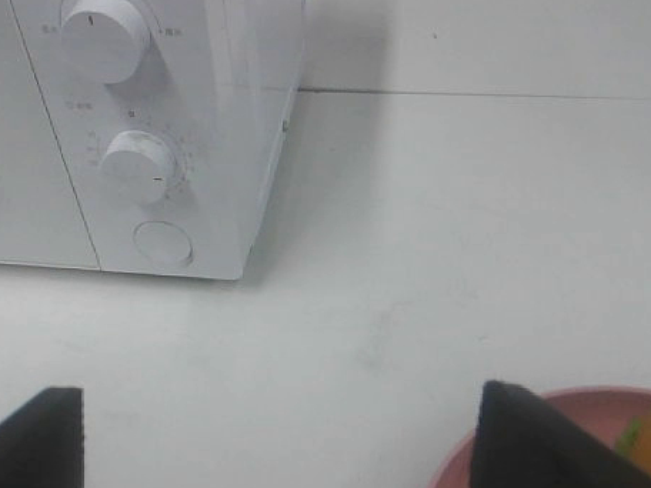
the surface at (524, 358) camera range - 405 millimetres
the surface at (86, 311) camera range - 437 millimetres
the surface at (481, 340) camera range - 415 millimetres
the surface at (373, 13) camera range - 696 millimetres
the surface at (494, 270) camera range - 457 millimetres
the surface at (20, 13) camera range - 323 millimetres
